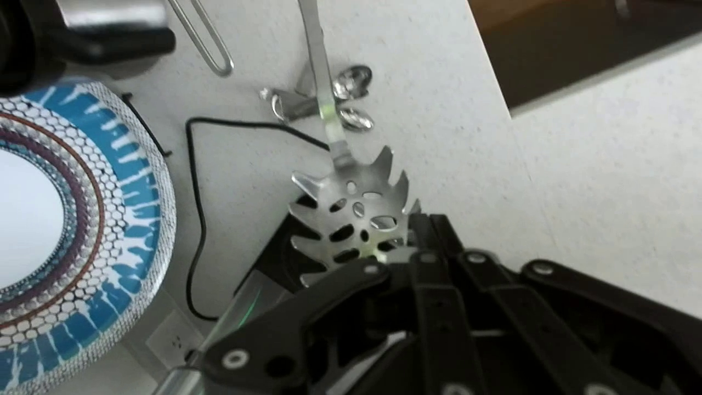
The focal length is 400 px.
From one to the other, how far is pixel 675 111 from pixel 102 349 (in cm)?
71.0

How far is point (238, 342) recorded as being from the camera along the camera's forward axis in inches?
3.54

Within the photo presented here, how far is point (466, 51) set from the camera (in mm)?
426

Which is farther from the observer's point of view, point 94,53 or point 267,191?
point 267,191

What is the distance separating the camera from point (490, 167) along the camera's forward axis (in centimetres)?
47.6

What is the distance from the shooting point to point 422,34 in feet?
1.406

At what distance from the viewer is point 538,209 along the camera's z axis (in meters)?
0.487

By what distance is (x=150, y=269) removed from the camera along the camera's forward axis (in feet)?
1.807

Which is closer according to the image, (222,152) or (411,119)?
(411,119)

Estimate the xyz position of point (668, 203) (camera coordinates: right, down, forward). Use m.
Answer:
(0.352, 0.005, 0.451)

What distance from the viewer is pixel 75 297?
511 mm

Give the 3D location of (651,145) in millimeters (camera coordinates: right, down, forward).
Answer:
(316, -57, 428)

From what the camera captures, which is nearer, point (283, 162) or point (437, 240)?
point (437, 240)

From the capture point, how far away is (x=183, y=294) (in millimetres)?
701

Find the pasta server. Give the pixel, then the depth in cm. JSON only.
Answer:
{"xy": [356, 192], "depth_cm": 18.7}

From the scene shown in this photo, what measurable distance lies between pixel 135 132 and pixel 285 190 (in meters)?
0.205

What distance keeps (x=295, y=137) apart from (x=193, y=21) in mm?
179

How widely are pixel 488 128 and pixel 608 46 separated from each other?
0.134 meters
